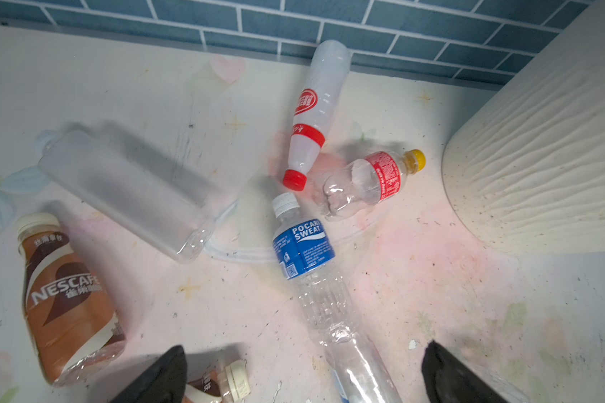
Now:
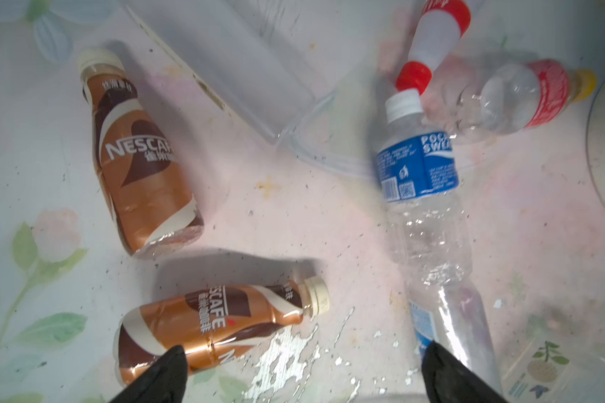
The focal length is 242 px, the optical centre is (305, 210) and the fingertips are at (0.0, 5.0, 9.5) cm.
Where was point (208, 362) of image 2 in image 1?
out of view
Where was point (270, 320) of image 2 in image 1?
out of view
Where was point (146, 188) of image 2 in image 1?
[66, 321]
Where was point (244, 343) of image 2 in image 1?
out of view
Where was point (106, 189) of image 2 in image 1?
[30, 330]
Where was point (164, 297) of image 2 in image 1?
out of view
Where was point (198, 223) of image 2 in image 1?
[118, 339]
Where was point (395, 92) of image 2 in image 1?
[279, 194]
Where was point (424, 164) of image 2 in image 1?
[298, 248]
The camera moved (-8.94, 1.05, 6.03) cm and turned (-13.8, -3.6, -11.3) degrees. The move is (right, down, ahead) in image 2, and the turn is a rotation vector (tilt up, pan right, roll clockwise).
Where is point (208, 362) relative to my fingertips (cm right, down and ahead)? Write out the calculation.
In image 1: out of view, so can't triangulate
Depth ≈ 18.9 cm
Right of the camera ≈ -7.5 cm
Down from the camera ≈ 11.1 cm
From the fingertips = (right, down, depth) − fingertips = (-7.5, 11.1, 18.9) − (0.0, 5.0, 9.5) = (-7.5, 6.1, 9.4) cm
Between the fingers? no
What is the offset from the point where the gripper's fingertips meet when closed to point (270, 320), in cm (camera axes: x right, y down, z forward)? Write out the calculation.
In image 1: out of view, so can't triangulate
Depth ≈ 20.1 cm
Right of the camera ≈ -2.9 cm
Down from the camera ≈ 8.6 cm
From the fingertips = (right, down, depth) − fingertips = (-2.9, 8.6, 20.1) − (0.0, 5.0, 9.5) = (-2.9, 3.6, 10.6) cm
Between the fingers? no
